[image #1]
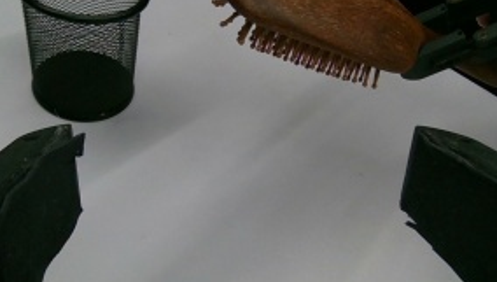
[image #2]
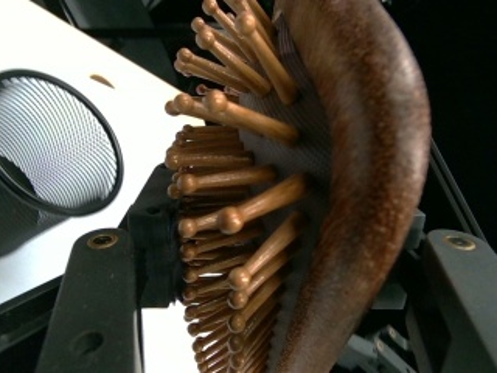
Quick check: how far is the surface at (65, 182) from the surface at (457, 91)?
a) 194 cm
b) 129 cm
b
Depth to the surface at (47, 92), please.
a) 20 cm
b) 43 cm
a
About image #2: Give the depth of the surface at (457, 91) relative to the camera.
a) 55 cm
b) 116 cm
b
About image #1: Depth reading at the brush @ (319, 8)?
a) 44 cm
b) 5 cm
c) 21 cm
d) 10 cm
c
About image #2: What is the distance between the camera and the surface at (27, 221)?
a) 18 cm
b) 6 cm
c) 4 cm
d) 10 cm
a
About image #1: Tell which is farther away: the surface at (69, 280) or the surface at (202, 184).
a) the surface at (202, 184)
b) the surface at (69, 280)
a
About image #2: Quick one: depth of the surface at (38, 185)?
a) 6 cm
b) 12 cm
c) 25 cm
c
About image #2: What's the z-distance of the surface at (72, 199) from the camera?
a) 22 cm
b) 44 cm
a
